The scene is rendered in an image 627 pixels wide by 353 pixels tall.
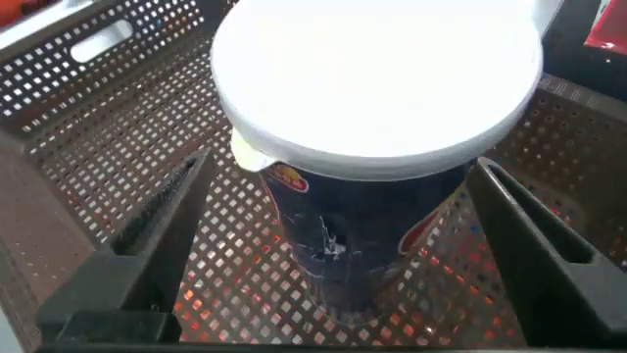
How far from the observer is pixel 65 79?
349 mm

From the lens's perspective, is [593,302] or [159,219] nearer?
[593,302]

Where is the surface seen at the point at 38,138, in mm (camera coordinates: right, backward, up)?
(-287, -333, 44)

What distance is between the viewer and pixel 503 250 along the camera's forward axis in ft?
0.33

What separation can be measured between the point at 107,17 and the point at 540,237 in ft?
1.44

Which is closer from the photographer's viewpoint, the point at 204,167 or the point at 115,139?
the point at 204,167

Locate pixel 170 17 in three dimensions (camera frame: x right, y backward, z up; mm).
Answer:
(-175, -389, 198)

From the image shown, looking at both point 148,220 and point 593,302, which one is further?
point 148,220

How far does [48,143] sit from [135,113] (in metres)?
0.09

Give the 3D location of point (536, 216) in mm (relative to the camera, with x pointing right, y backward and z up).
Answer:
(63, -93, -10)

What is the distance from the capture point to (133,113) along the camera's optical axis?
1.153 feet

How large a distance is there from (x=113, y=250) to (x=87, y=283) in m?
0.01

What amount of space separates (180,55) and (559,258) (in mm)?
409

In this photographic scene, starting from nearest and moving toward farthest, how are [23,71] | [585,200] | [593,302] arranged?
[593,302]
[585,200]
[23,71]

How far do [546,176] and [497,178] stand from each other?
0.624 feet

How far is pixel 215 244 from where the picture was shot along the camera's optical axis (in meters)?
0.26

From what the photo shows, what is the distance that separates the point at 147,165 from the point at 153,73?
0.13 meters

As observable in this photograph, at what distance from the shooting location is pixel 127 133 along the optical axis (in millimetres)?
338

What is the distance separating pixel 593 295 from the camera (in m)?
0.07

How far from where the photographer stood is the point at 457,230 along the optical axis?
250 mm

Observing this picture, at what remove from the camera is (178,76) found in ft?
1.21

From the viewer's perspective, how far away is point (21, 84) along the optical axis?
0.33 meters

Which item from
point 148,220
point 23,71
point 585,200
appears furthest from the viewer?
point 23,71
